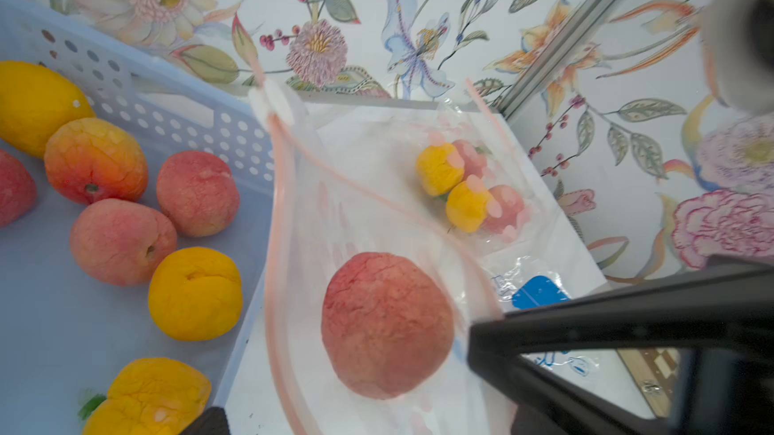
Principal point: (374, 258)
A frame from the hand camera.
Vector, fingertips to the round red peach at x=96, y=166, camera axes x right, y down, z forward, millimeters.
(-202, -111, 123)
